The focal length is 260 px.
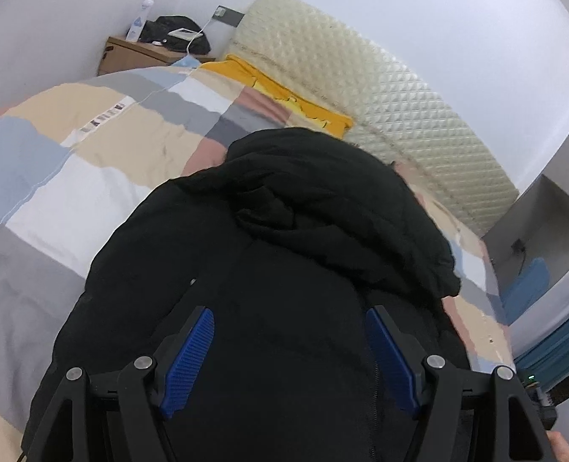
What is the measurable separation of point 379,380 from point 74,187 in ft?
1.393

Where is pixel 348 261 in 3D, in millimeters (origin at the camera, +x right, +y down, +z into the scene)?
(85, 40, 336)

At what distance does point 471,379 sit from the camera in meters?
0.060

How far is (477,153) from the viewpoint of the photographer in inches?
40.36

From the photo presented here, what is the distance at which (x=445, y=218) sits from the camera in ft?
3.126

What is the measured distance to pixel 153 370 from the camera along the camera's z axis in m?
0.067

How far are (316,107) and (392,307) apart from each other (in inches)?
35.29

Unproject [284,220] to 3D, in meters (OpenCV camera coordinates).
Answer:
(0.000, -0.013, 0.321)

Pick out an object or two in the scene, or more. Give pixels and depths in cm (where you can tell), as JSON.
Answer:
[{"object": "black padded jacket", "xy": [294, 282], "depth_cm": 28.4}, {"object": "bed", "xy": [61, 198]}, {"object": "quilted headboard", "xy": [400, 101], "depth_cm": 100.9}]

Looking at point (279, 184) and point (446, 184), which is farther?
point (446, 184)

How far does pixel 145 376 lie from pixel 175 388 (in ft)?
0.037

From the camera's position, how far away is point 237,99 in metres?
0.737

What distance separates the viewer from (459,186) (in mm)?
1131

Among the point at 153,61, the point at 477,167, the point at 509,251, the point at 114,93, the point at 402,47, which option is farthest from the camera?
the point at 509,251

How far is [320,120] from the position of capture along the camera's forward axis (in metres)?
0.884

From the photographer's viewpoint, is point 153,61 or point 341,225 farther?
point 153,61

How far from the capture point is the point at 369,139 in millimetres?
1120

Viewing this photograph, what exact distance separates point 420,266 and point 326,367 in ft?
0.763
